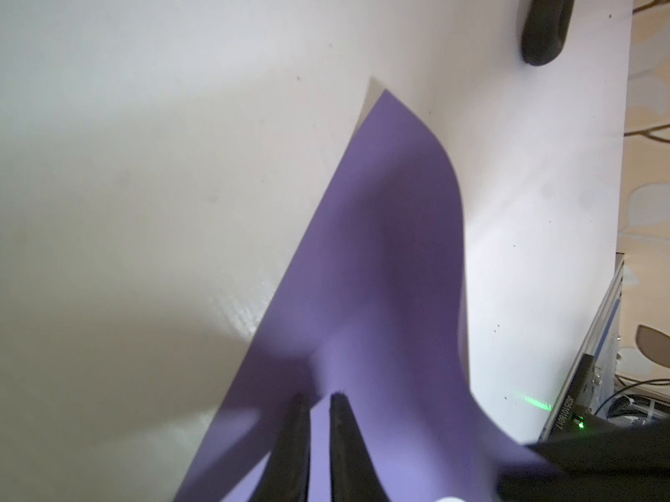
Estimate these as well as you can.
Does the camera see pixel (178, 320) from a shorter distance than pixel (477, 132)? Return JSON.
Answer:
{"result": true}
camera to pixel (498, 375) distance pls
(Unit: millimeters) Return JSON.
Answer:
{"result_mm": 210}
Is it more than 430mm from the camera to pixel (476, 315)? Return JSON.
Answer:
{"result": false}
Do you think pixel (202, 469) or pixel (627, 140) is closer to the camera? Return JSON.
Answer:
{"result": "pixel (202, 469)"}
Need depth of pixel (240, 426) from the camera. (Unit: millimeters) Return JSON.
Answer:
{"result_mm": 84}
